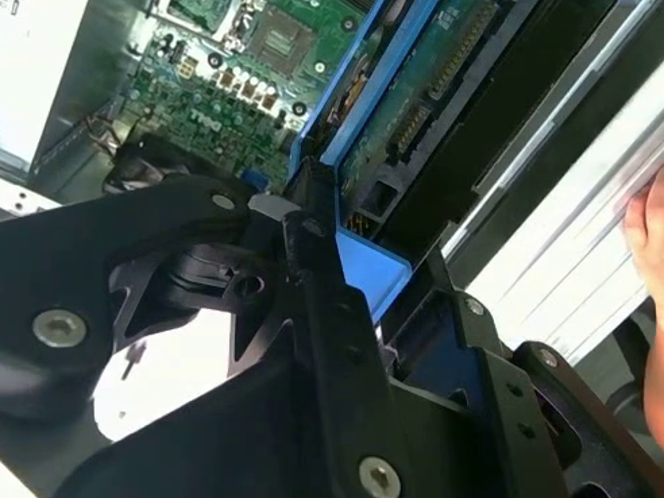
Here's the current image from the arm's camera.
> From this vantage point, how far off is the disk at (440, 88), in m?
Approximately 0.121 m.
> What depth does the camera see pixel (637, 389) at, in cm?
Approximately 73.6 cm.
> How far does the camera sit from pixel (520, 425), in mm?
Approximately 84 mm.
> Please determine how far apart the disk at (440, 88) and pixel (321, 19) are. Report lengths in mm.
Approximately 310 mm.
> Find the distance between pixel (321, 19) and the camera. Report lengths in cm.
Approximately 39.8 cm.
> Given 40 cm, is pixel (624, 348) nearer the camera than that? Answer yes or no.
No.
